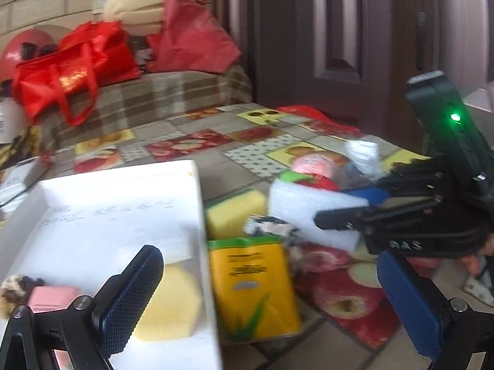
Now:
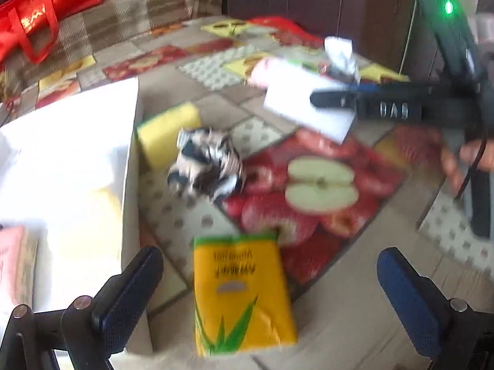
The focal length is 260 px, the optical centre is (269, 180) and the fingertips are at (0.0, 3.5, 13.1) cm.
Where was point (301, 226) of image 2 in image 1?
[367, 300]
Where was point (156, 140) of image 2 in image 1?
[225, 223]
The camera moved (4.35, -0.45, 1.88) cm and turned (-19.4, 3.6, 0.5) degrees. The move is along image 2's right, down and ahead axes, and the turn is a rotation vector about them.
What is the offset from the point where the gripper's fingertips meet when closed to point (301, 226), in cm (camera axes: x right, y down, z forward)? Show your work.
Same point in image 1: (367, 300)
Lens distortion: too large to triangulate
Estimated depth ~ 19.0 cm
Right of the camera = (x - centre x) * depth / focal length = (301 - 269) * 19.0 / 260 = 2.3 cm
Down from the camera = (y - centre y) * depth / focal length = (226 - 180) * 19.0 / 260 = 3.4 cm
Offset = (right, down, depth) - fingertips = (2.3, 3.4, 19.0) - (0.0, 3.5, 13.1) = (2.3, -0.1, 5.9) cm
Between the fingers? no
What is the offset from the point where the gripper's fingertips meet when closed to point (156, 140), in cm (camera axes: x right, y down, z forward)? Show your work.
Same point in image 1: (225, 223)
Lens distortion: too large to triangulate
Estimated depth ~ 20.4 cm
Right of the camera ~ -9.6 cm
Down from the camera ~ -3.4 cm
Offset = (right, down, depth) - fingertips = (-9.6, -3.4, 20.4) - (0.0, 3.5, 13.1) = (-9.6, -6.9, 7.3) cm
Between the fingers? no
